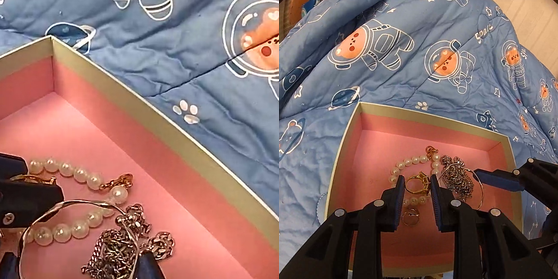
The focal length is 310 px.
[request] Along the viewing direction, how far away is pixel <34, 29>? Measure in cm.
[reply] 25.4
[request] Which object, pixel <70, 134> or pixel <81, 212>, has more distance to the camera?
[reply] pixel <70, 134>
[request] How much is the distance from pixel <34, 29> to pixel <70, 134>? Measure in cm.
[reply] 12.4
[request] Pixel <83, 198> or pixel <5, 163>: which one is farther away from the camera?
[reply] pixel <83, 198>
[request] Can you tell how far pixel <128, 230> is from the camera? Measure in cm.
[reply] 15.6
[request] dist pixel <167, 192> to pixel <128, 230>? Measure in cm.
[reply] 3.6
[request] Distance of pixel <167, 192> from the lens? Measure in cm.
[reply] 17.8
